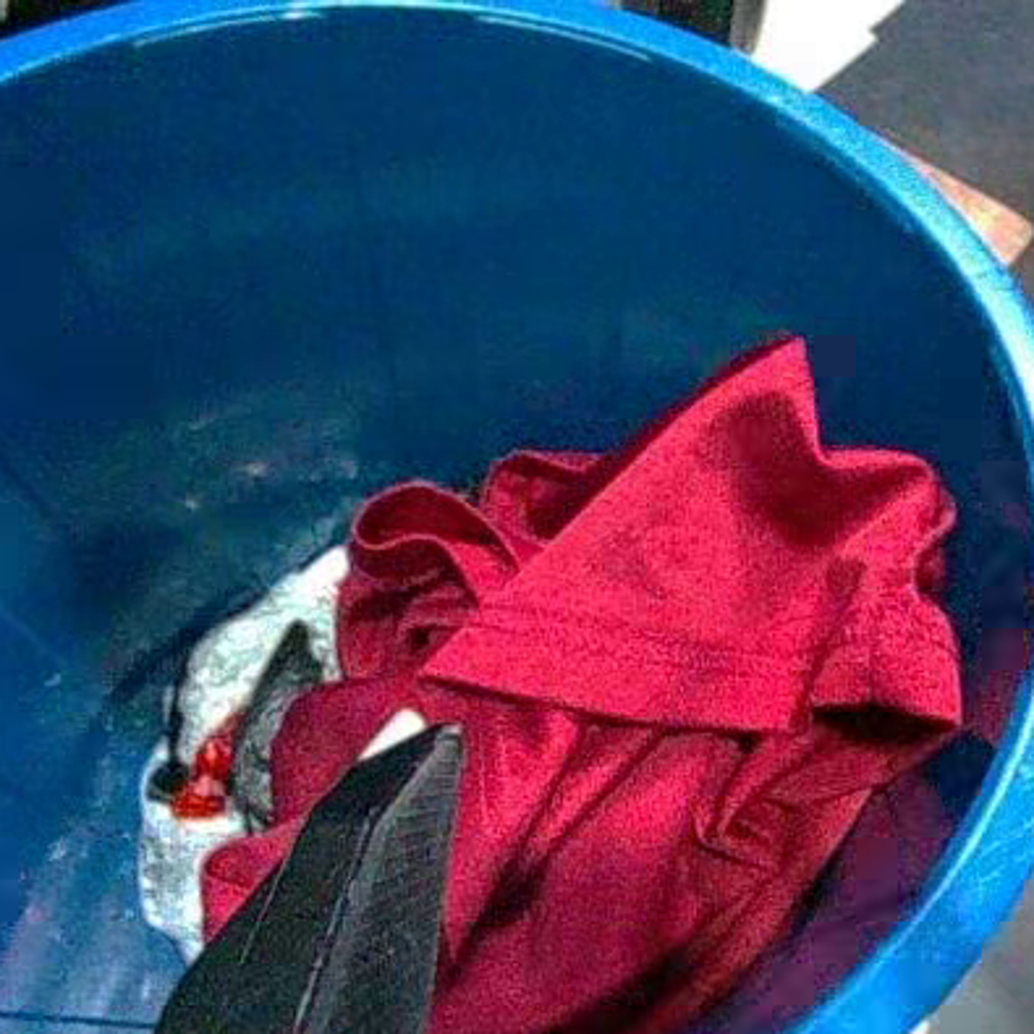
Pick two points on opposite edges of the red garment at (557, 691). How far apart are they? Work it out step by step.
True span ≈ 15.5 cm
Opposite edges: (365, 507), (794, 918)
Apparent span = √((794 − 365)² + (918 − 507)²) = 594 px
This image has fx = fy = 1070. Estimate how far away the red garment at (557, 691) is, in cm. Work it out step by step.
Distance from the camera = focal length × true span ÷ apparent span = 1070 × 15.5 ÷ 594 = 27.9 cm
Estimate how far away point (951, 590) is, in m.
0.261
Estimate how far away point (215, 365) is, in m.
0.355
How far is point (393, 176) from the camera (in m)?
0.321
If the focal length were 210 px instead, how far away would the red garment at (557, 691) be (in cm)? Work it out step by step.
Distance from the camera = focal length × true span ÷ apparent span = 210 × 15.5 ÷ 594 = 5.5 cm
